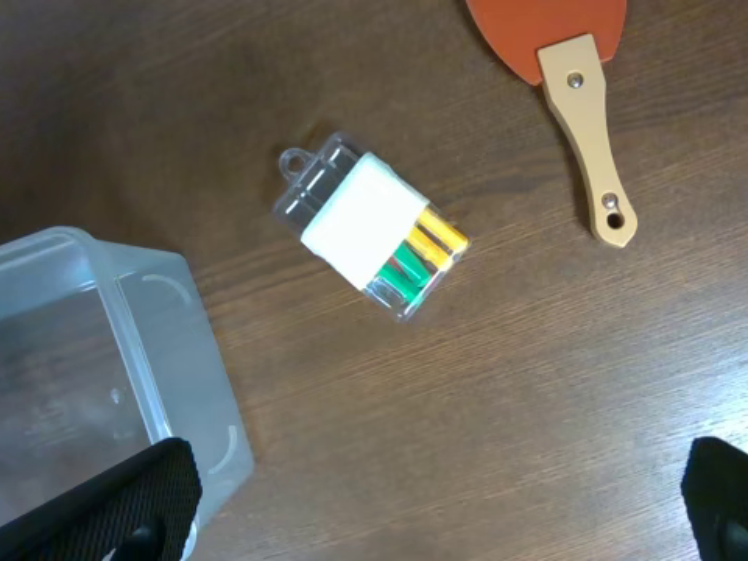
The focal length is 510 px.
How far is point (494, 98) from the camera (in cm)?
33.0
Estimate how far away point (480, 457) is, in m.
0.34
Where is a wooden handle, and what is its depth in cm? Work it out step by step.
Position in the image: (568, 59)
Edges: (563, 42), (620, 246)
Size in pixels = √((620 - 563)² + (246 - 42)²) = 212 px
Real size ≈ 13.0 cm
Distance from the camera = focal length · real size / size in pixels = 510 · 13.0 / 212 = 31.3 cm
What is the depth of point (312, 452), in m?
0.35
